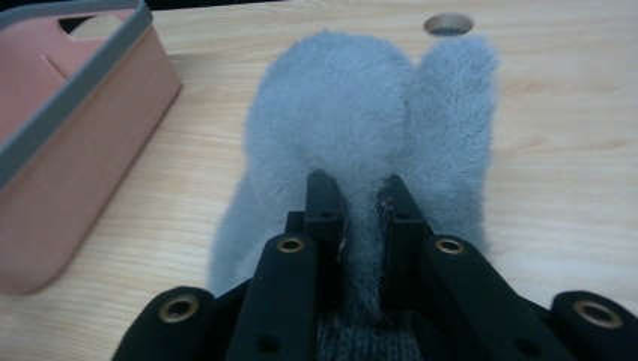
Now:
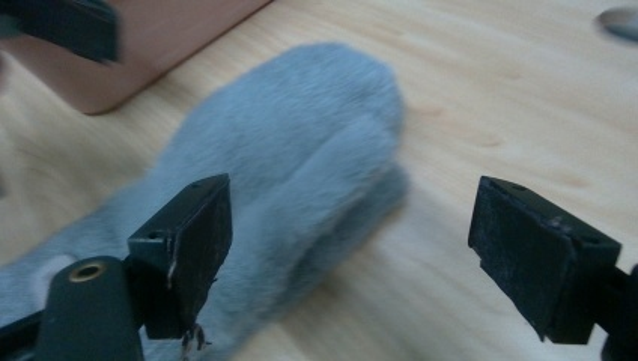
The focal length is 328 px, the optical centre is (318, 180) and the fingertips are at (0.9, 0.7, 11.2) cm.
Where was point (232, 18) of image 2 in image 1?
[144, 133]
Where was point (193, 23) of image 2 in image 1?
[112, 153]
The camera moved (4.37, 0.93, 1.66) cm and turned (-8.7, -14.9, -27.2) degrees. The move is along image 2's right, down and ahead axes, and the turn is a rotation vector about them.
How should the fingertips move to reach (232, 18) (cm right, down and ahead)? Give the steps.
Match in image 1: (144, 133)
Lens distortion: small
Corrected for the turn = (144, 133) rotated by (8.7, 14.9, 27.2) degrees = (283, 35)
Parallax in x = 283 - 232 = 51 px
Pixels from centre = 283 - 318 = -35 px
Depth = (focal length * move right - pixels from centre * move ahead) / parallax = (328 * 4.37 - (-35) * 1.66) / 51 = (1433.36 - (-58.1)) / 51 = 1491.46 / 51 = 29.2 cm
Right of the camera = (x - centre x) * depth / focal length = (232 - 318) * 29.2 / 328 = -7.7 cm
Down from the camera = (y - centre y) * depth / focal length = (18 - 180) * 29.2 / 328 = -14.4 cm
From the fingertips = (right, down, depth) - fingertips = (-7.7, -14.4, 29.2) - (0.9, 0.7, 11.2) = (-8.6, -15.1, 18.0) cm
Between the fingers? no
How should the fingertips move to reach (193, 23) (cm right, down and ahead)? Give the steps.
Match in image 1: (112, 153)
Lens distortion: small
Corrected for the turn = (112, 153) rotated by (8.7, 14.9, 27.2) degrees = (250, 42)
Parallax in x = 250 - 193 = 57 px
Pixels from centre = 250 - 318 = -68 px
Depth = (focal length * move right - pixels from centre * move ahead) / parallax = (328 * 4.37 - (-68) * 1.66) / 57 = (1433.36 - (-112.88)) / 57 = 1546.24 / 57 = 27.1 cm
Right of the camera = (x - centre x) * depth / focal length = (193 - 318) * 27.1 / 328 = -10.3 cm
Down from the camera = (y - centre y) * depth / focal length = (23 - 180) * 27.1 / 328 = -13.0 cm
From the fingertips = (right, down, depth) - fingertips = (-10.3, -13.0, 27.1) - (0.9, 0.7, 11.2) = (-11.2, -13.7, 15.9) cm
Between the fingers? no
